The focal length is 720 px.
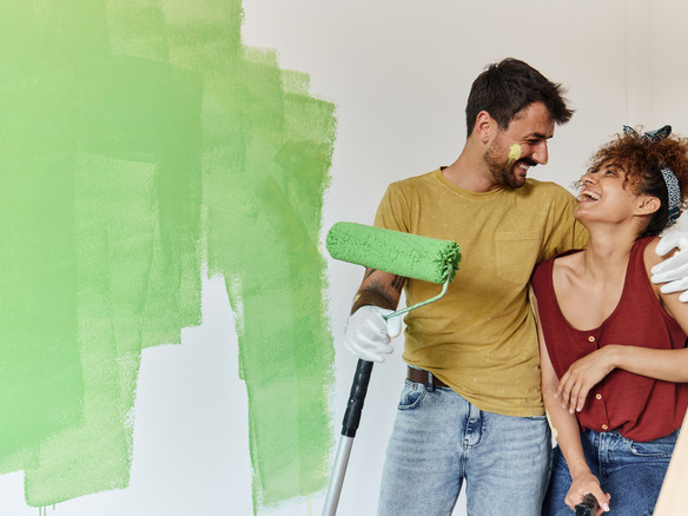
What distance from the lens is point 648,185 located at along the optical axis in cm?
134

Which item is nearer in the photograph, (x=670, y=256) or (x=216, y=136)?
(x=670, y=256)

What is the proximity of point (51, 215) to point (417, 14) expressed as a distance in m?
1.11

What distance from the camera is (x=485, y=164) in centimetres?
153

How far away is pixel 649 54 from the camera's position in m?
2.31

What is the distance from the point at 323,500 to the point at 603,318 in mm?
915

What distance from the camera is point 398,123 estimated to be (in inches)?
77.8

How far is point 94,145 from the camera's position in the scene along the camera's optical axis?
5.19ft

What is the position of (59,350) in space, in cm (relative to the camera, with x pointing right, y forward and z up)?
(-59, 155, -19)

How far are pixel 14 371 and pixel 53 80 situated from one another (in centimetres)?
61

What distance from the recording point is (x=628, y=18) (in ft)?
7.61

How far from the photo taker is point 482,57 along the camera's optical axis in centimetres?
210

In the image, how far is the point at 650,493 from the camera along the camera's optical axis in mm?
1196

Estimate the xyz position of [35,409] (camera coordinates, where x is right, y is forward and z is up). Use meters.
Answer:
(-0.63, 1.52, -0.31)

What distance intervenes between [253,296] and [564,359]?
30.2 inches

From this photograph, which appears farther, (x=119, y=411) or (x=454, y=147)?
(x=454, y=147)

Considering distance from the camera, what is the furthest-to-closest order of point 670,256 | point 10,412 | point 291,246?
point 291,246 > point 10,412 > point 670,256

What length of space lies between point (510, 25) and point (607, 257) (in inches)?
41.7

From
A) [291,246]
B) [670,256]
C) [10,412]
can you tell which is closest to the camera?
[670,256]

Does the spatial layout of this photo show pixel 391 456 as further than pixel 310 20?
No

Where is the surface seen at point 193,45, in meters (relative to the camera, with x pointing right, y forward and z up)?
(-0.35, 1.69, 0.49)

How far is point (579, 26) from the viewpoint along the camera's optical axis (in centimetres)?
227

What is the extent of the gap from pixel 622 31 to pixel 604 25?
74 millimetres
